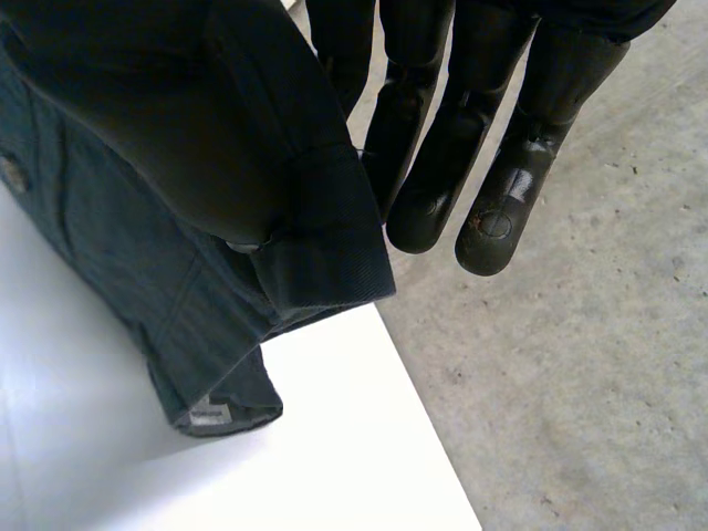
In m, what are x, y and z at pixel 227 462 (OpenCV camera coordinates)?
(-0.104, 0.171, 0.369)

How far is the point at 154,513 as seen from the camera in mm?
303

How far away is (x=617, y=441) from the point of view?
1.823ft

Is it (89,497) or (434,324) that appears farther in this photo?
(434,324)

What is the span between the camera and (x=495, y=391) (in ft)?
2.102

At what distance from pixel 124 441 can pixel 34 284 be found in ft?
0.444

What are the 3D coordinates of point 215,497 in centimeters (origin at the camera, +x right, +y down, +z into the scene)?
(-10.7, 18.7, 34.3)

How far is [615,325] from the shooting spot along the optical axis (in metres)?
0.564

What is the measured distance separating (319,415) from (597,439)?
14.74 inches

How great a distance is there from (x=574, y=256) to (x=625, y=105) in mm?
209

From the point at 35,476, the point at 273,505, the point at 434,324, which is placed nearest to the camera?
the point at 35,476

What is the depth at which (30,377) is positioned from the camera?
0.289 meters

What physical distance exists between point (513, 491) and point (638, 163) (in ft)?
1.580

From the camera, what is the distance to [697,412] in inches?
20.29

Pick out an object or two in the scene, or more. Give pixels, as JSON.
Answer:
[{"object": "cloth", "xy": [101, 201]}]

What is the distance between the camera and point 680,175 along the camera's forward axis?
0.536m

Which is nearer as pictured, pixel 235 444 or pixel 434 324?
pixel 235 444

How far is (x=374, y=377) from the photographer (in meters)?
0.622
